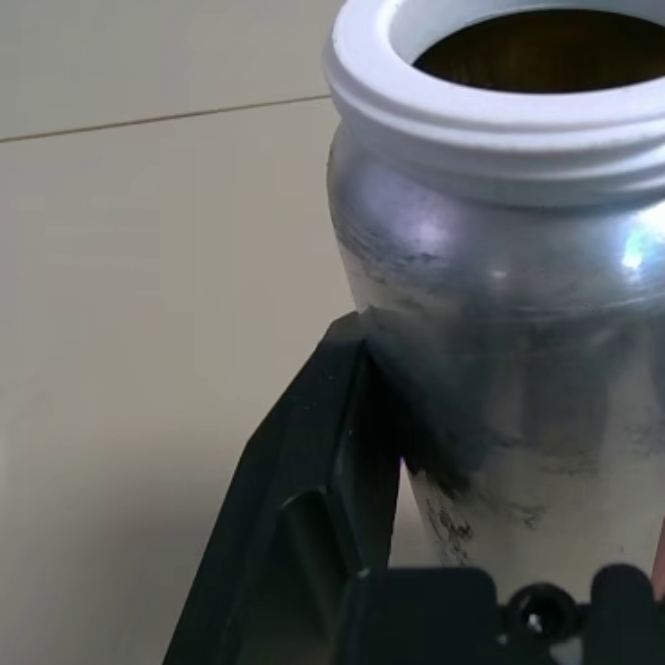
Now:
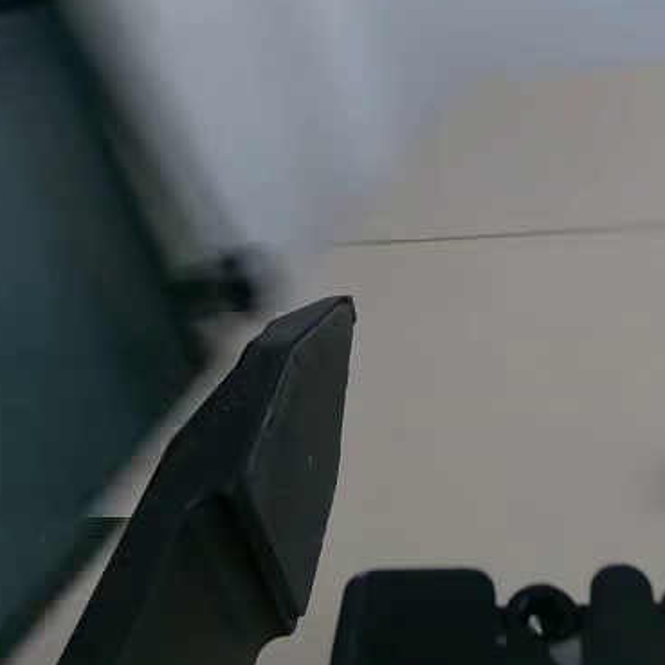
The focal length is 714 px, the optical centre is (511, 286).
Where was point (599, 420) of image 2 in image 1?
[121, 420]
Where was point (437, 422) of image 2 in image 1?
out of view
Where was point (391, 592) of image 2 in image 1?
on the gripper
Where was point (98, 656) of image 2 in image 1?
on the gripper
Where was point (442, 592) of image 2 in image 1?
on the gripper
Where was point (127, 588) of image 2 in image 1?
on the gripper
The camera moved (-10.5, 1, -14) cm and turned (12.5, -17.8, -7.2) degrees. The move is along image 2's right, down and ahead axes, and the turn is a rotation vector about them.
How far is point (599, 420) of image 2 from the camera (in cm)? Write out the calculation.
Same point in image 1: (121, 420)
Lens distortion: small
Without the rotation = (121, 420) rotated by (-12.5, 17.8, 7.2) degrees = (339, 531)
Parallax in x = 339 - 599 = -260 px
Pixels from centre = 339 - 511 = -172 px
Depth = (focal length * move right - pixels from centre * move ahead) / parallax = (714 * (-10.5) - (-172) * (-14)) / (-260) = (-7497 - 2408) / (-260) = -9905 / (-260) = 38.1 cm
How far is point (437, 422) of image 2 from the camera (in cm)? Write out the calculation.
Same point in image 1: out of view, so can't triangulate
Depth by eye: about 39.6 cm
